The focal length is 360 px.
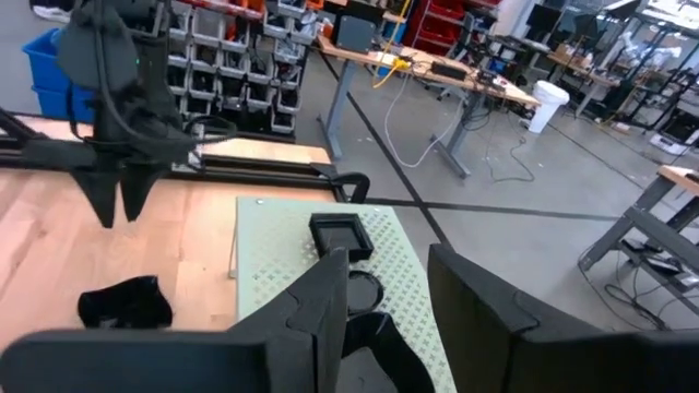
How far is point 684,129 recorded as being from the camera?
4888 mm

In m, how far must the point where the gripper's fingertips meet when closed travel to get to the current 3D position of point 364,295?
0.269

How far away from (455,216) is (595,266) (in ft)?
3.348

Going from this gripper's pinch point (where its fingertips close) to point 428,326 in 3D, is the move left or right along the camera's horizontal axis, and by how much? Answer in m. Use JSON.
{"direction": "right", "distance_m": 0.075}

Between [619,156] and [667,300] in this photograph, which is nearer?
[667,300]

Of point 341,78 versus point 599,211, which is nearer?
point 341,78

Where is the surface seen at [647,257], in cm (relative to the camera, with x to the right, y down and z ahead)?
(185.1, 36.6, 217.5)

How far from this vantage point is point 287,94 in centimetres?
222.9

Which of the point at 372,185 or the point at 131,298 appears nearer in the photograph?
the point at 131,298

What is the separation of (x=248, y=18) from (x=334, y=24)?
0.493 metres

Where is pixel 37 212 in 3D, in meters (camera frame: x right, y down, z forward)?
(-0.468, 0.021, 0.524)

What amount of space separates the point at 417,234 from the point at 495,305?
209.3 cm

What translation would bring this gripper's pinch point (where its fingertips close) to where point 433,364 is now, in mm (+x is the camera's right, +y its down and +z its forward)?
(72, 146, 238)

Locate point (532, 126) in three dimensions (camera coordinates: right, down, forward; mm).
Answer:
(2254, -891, 4332)

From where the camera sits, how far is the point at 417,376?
0.297 metres

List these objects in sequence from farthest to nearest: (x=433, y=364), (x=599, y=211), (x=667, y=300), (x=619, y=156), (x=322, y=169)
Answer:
1. (x=619, y=156)
2. (x=599, y=211)
3. (x=667, y=300)
4. (x=322, y=169)
5. (x=433, y=364)

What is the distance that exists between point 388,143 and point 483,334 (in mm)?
2992

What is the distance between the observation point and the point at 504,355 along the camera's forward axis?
0.206 feet

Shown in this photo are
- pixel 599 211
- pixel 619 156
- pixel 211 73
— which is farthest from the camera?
pixel 619 156

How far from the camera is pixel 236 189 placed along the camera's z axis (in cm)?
70.2

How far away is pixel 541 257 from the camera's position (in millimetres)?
2300

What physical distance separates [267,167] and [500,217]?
86.78 inches

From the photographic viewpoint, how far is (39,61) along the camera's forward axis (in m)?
1.746

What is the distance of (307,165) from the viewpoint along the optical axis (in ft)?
2.640

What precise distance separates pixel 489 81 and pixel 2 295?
2.742 m

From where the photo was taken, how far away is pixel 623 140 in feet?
17.147

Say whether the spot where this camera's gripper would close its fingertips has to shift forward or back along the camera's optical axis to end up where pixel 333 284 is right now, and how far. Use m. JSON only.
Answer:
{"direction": "back", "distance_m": 0.032}
